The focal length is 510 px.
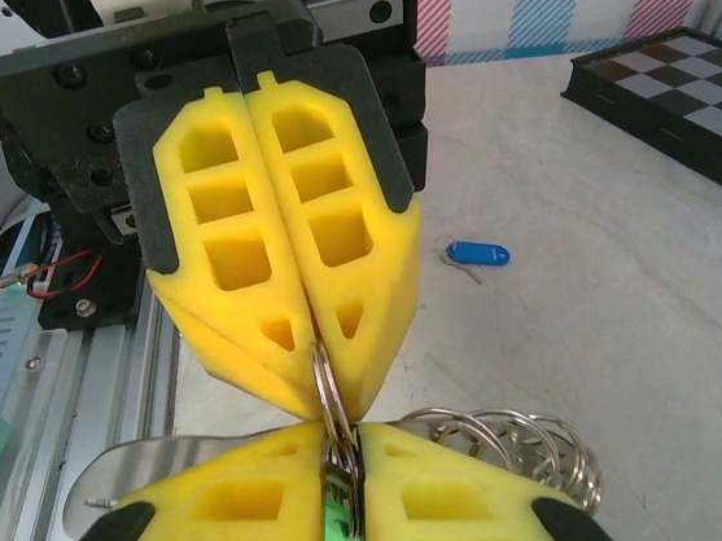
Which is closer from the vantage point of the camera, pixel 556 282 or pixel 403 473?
pixel 403 473

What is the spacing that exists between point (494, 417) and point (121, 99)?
0.253 m

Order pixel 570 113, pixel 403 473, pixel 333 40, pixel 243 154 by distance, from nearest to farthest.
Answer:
1. pixel 403 473
2. pixel 243 154
3. pixel 333 40
4. pixel 570 113

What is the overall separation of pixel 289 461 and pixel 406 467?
0.017 metres

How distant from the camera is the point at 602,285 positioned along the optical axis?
388 mm

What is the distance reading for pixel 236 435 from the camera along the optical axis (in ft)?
0.999

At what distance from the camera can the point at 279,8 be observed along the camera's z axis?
0.113m

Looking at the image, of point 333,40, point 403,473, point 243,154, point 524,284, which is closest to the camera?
point 403,473

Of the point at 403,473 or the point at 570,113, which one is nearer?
the point at 403,473

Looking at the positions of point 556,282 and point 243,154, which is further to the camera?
point 556,282

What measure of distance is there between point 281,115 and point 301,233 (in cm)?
2.6

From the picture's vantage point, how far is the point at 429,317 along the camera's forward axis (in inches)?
14.46

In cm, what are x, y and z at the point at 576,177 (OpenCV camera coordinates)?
(20.0, -8.7, 48.0)

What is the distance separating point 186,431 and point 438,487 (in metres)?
0.271

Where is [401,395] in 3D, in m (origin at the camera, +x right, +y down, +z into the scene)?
(0.025, 0.079, 0.325)

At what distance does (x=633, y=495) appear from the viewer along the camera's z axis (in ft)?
0.931

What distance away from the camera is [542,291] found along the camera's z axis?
15.11 inches

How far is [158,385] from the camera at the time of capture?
0.330 m

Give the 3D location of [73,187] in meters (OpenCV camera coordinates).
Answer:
(-0.073, -0.021, 0.124)

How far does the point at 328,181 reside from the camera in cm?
9.8

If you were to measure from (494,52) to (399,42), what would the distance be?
0.650 metres

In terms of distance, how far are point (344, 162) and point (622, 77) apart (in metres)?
0.545

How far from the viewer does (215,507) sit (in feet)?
0.230
